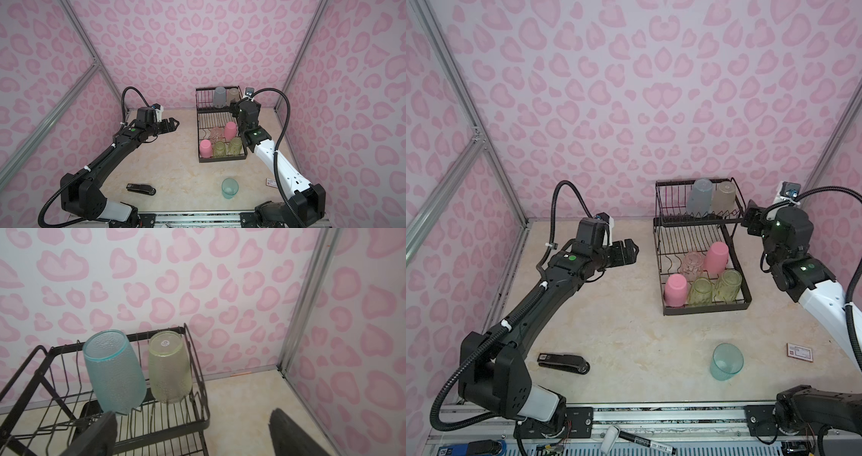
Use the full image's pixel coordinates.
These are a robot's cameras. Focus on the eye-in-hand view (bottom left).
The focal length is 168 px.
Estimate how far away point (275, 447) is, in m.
0.088
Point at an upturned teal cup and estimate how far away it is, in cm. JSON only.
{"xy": [115, 373], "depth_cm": 22.9}
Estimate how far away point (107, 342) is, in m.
0.236
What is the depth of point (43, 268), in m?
0.362
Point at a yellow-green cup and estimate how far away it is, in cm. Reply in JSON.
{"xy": [169, 368], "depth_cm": 25.3}
